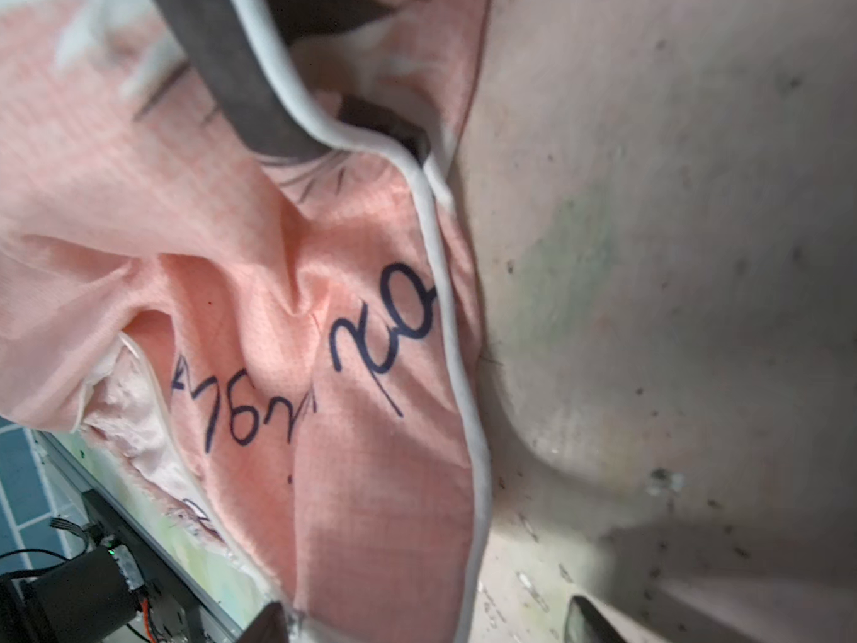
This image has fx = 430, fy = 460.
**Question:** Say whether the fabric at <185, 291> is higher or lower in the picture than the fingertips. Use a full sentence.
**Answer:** The fabric at <185, 291> is higher in the picture.

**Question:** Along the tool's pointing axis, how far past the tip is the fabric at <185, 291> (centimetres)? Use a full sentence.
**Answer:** Along where the gripper points, the separation between its tips and the fabric at <185, 291> is 7.1 cm.

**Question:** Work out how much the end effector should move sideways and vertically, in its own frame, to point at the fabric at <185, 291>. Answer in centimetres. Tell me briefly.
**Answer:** Go 7.5 cm to the left and 4.8 cm up.

